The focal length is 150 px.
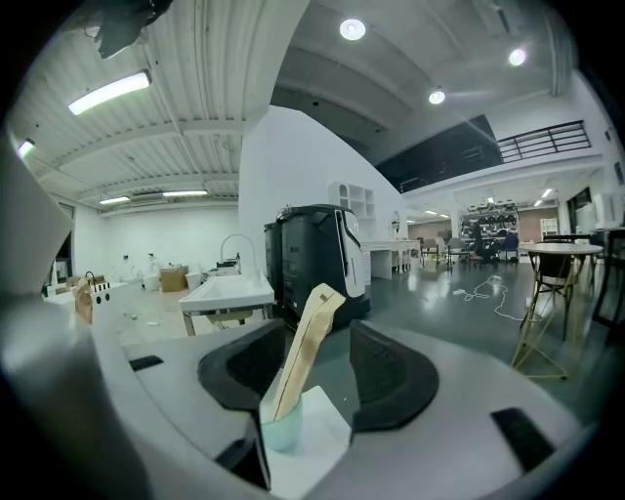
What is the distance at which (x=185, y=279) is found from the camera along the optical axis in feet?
11.665

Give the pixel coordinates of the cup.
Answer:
[280, 426]

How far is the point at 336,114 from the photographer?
186.31 inches

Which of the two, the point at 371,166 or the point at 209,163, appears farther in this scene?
the point at 371,166

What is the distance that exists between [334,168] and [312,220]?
2.288 metres

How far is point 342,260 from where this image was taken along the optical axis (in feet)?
3.946

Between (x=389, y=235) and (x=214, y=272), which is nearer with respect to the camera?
(x=214, y=272)

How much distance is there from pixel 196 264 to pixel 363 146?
29.487 feet

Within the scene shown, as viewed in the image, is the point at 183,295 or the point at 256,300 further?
the point at 183,295

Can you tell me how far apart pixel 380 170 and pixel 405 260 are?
5792 mm

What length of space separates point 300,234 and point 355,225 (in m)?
0.560

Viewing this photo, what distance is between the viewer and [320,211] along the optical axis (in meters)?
1.129

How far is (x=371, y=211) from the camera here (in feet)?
9.766

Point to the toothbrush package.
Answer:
(302, 341)

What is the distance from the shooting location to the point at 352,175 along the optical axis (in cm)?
301.7

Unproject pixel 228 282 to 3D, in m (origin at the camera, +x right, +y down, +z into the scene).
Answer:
(-0.656, 0.261, 1.009)

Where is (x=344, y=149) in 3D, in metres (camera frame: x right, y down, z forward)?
(0.679, -2.269, 2.995)

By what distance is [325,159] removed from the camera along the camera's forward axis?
273.8 centimetres

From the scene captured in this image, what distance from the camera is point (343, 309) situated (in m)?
1.176
